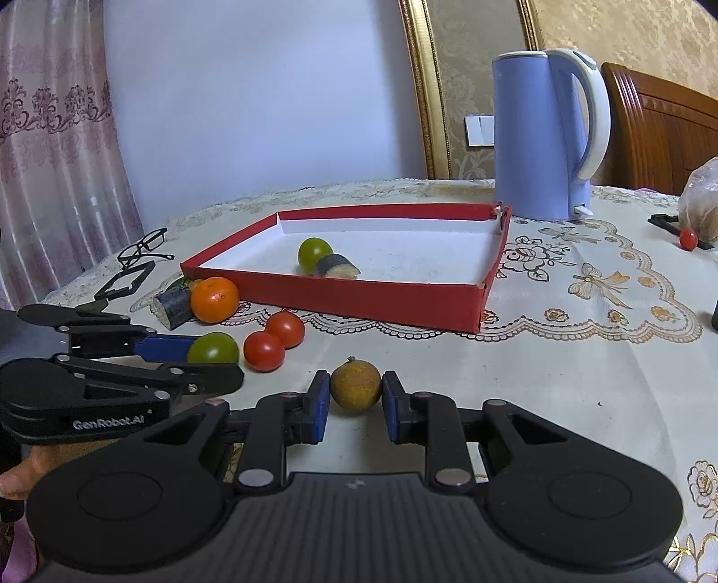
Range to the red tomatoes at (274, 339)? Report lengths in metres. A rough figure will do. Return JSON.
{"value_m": 0.21}
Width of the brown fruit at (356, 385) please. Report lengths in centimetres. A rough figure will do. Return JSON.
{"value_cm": 2}
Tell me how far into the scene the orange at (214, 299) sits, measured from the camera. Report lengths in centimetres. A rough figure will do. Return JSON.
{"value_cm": 27}
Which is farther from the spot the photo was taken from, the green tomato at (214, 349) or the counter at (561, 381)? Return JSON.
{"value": "green tomato"}
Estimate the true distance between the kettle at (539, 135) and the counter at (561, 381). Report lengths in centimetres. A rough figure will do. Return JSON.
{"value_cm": 33}
